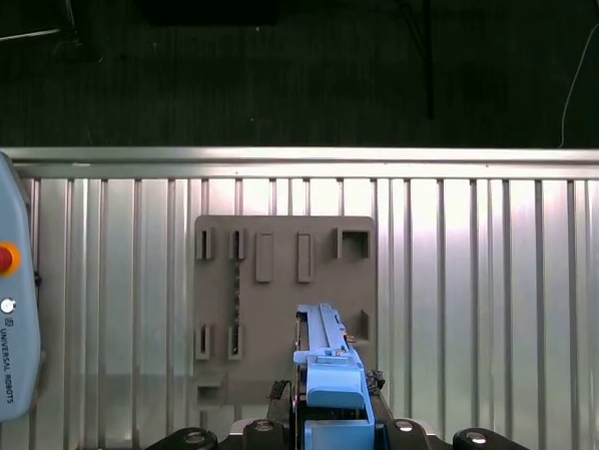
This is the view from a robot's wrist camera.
Input: Compute the depth of the disk @ (x=332, y=373) in camera coordinates. (Unit: centimeters)
Output: 13 cm.
Input: Compute the depth of the point at (x=170, y=125) in camera coordinates. (Unit: centimeters)
Output: 129 cm.
Input: Compute the depth of the point at (x=117, y=87) in camera coordinates. (Unit: centimeters)
Output: 130 cm.
Input: Compute the depth of the point at (x=512, y=97) in camera coordinates. (Unit: centimeters)
Output: 130 cm.
Input: Compute the depth of the point at (x=3, y=139) in camera coordinates. (Unit: centimeters)
Output: 129 cm.
Input: Compute the depth of the point at (x=210, y=55) in camera coordinates. (Unit: centimeters)
Output: 130 cm.
